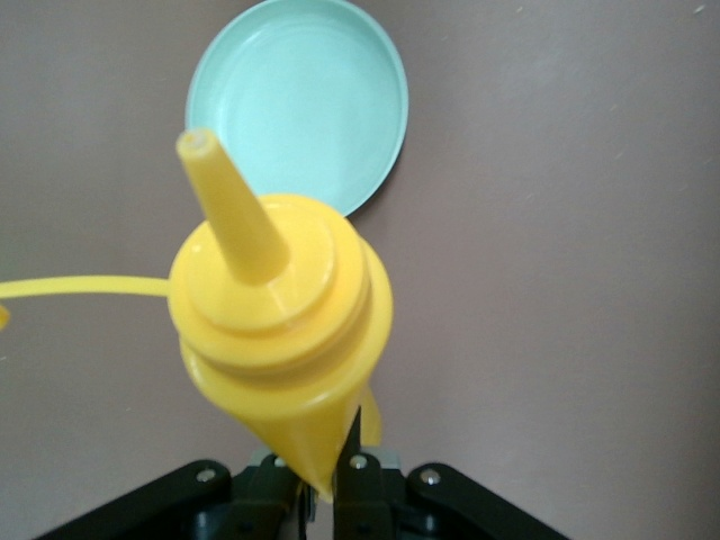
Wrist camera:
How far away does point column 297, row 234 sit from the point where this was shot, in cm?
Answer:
~8.3 cm.
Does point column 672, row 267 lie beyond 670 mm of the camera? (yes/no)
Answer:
No.
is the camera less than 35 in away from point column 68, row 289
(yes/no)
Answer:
Yes.
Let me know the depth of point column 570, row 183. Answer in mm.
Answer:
~339 mm.
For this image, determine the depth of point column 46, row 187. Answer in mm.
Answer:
~462 mm.
